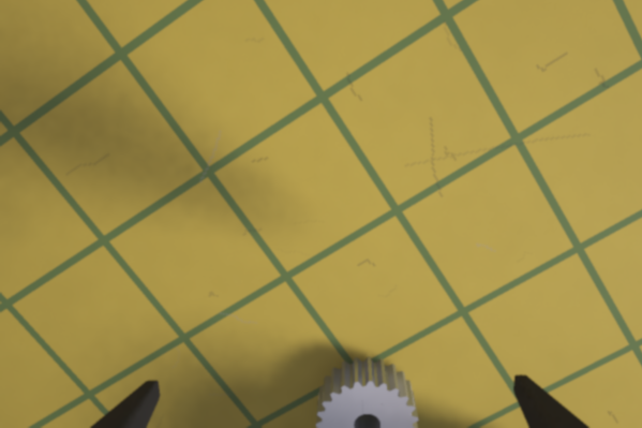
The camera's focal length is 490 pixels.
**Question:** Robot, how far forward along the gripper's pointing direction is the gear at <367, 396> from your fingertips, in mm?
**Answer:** 38 mm.

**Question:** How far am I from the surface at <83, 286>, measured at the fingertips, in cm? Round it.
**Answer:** 11 cm.

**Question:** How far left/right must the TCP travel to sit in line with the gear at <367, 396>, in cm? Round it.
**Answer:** 1 cm right.

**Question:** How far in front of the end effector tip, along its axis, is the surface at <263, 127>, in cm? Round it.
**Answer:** 5 cm.

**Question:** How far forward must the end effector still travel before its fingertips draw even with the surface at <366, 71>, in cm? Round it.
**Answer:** 5 cm.

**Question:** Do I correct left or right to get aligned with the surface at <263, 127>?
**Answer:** Left.

